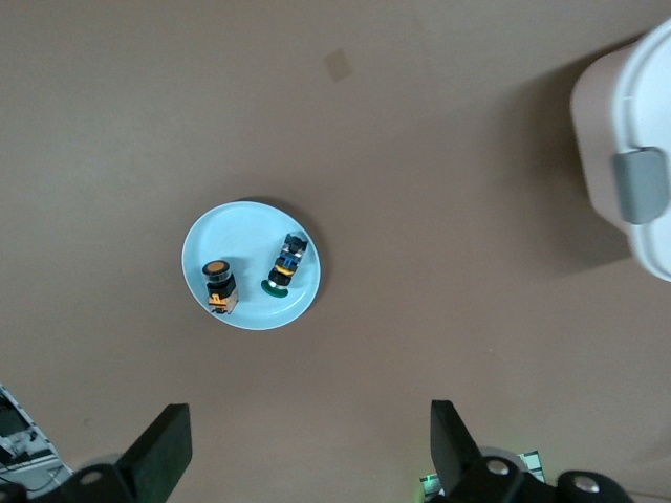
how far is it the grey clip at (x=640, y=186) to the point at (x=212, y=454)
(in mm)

711

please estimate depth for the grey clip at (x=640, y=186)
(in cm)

33

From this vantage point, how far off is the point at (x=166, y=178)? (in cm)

52

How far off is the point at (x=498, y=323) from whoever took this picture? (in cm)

57

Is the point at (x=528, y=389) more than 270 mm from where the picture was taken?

yes

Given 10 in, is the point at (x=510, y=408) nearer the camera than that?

no

